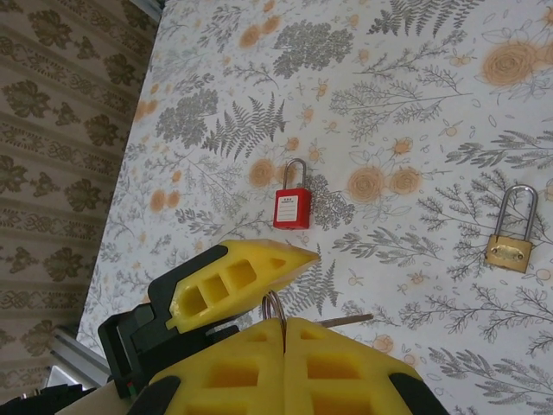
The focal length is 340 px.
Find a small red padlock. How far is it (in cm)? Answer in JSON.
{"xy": [292, 202], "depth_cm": 39.0}
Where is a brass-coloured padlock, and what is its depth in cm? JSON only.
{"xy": [507, 252], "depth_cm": 27.2}
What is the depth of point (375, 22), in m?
0.408
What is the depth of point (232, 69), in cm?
53.6
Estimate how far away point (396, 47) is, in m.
0.384
